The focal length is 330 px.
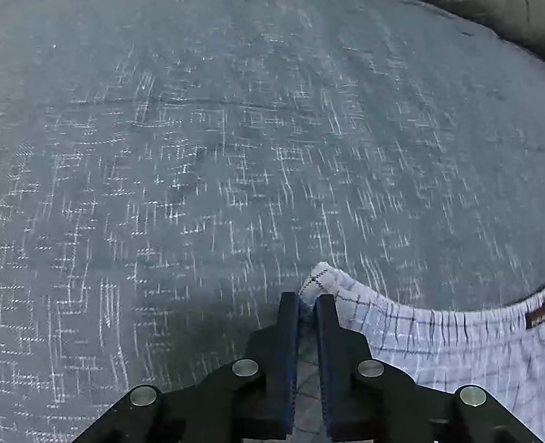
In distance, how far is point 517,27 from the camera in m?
0.480

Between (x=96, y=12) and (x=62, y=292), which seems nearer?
(x=62, y=292)

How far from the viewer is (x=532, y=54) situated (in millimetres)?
530

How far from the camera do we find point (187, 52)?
230mm

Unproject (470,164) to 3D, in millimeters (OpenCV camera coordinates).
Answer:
(171, -50, 254)

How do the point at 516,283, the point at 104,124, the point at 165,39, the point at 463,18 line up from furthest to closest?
1. the point at 463,18
2. the point at 165,39
3. the point at 516,283
4. the point at 104,124

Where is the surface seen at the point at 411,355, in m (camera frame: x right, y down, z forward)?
(0.068, 0.068, 0.148)

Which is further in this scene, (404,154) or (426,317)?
(404,154)

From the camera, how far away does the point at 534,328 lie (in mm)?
169

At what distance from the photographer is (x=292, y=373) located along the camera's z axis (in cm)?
8.0

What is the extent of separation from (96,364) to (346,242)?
14.0cm

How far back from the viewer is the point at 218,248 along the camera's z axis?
16.1 cm

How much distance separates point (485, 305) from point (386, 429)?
0.572ft

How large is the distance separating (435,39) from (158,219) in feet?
1.464

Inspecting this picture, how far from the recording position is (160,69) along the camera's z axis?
214mm

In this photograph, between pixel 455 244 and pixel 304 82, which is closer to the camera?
pixel 455 244

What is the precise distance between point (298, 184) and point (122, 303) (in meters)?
0.116

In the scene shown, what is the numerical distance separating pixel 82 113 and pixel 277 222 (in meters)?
0.140

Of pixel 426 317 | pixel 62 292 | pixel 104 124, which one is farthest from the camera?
pixel 104 124

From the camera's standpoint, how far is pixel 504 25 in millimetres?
484

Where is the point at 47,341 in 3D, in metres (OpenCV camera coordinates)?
(-0.101, 0.052, 0.117)

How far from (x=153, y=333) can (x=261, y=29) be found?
0.264 m

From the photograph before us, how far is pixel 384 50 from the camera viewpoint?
31.9 centimetres
